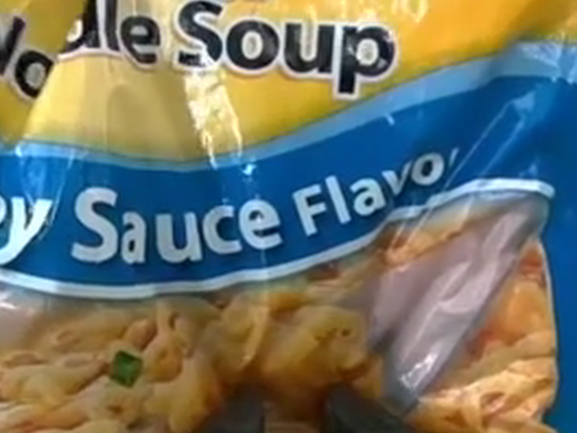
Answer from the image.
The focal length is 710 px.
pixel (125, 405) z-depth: 92 mm
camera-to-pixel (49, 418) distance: 90 mm
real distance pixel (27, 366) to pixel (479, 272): 63 mm
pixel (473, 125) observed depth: 99 mm
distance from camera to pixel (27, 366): 90 mm
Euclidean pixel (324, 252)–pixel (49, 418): 43 mm
